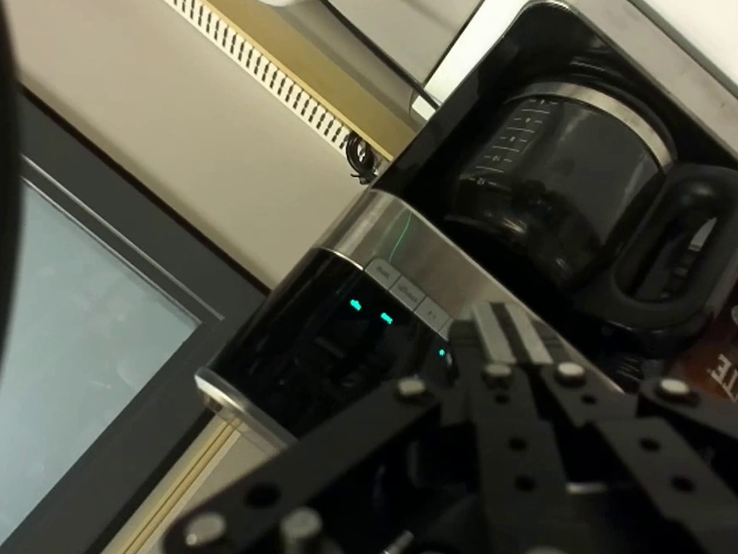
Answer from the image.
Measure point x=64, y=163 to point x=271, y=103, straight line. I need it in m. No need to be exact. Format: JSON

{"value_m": 0.24}

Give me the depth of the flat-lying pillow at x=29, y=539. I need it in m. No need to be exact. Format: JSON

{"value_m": null}

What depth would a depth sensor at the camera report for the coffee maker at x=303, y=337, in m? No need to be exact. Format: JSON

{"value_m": 0.29}

